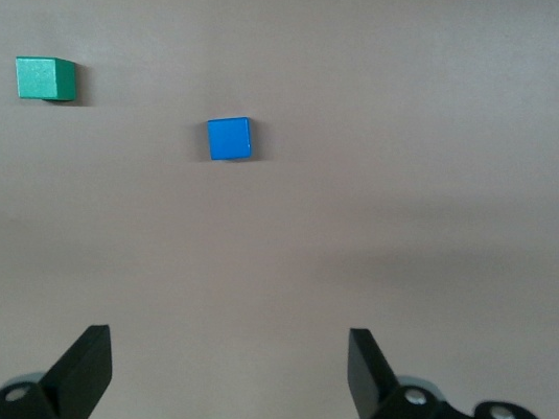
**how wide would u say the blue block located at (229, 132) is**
51 mm.

